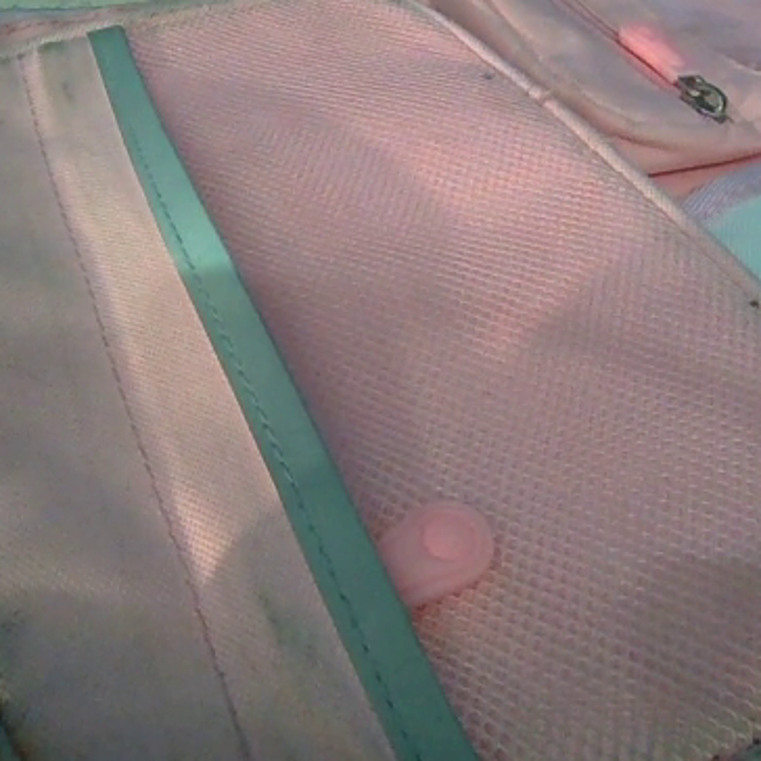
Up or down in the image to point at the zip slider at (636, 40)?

up

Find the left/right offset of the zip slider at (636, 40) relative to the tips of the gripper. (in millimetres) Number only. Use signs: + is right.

72

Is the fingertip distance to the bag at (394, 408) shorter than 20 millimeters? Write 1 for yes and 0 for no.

0

